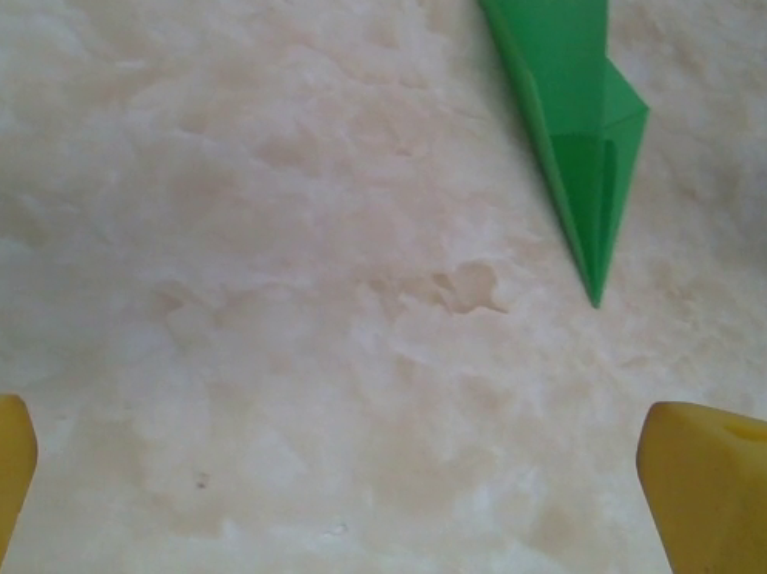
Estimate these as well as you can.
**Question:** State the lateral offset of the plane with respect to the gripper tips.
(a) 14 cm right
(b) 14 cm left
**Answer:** (a)

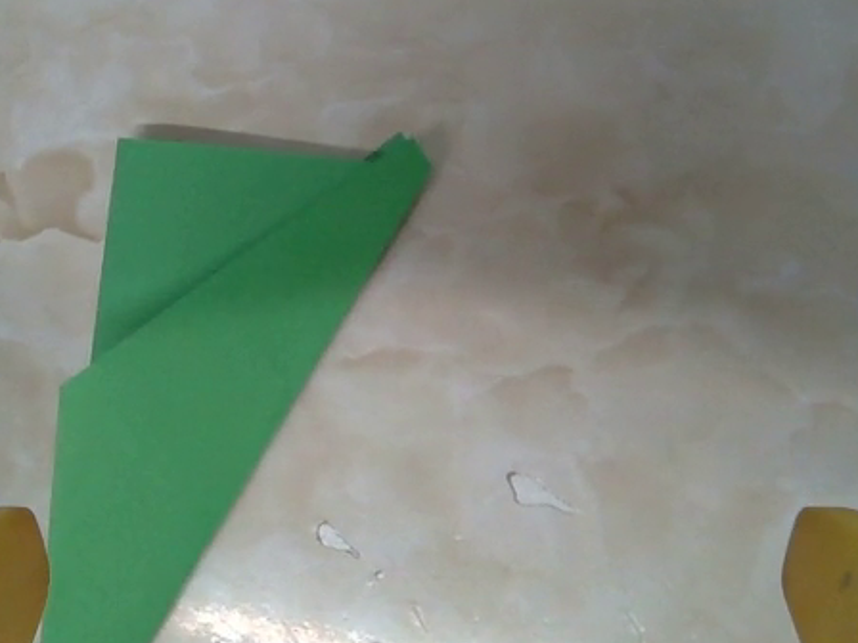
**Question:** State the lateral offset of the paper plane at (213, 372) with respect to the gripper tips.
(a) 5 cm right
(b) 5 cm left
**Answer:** (b)

